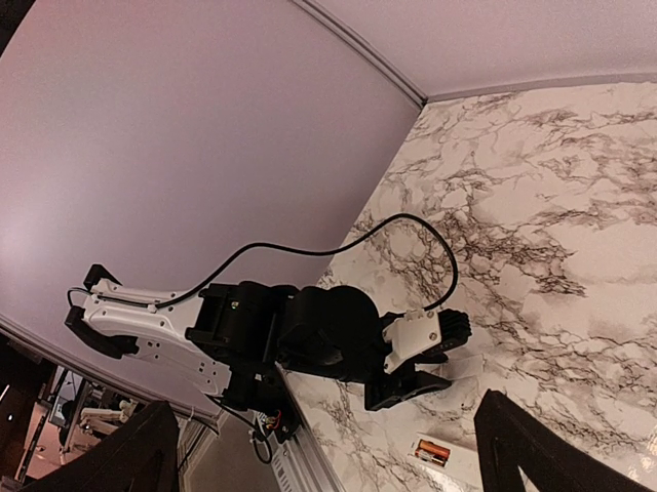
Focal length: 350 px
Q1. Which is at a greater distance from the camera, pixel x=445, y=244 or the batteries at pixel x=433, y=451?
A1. Pixel x=445, y=244

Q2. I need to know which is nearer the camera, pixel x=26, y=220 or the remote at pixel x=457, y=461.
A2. The remote at pixel x=457, y=461

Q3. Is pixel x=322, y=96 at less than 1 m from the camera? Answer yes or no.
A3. Yes

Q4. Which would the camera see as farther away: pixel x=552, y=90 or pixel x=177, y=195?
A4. Pixel x=177, y=195

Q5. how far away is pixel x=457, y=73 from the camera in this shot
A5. 0.669 m

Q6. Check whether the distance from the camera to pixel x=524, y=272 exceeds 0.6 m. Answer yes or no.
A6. No

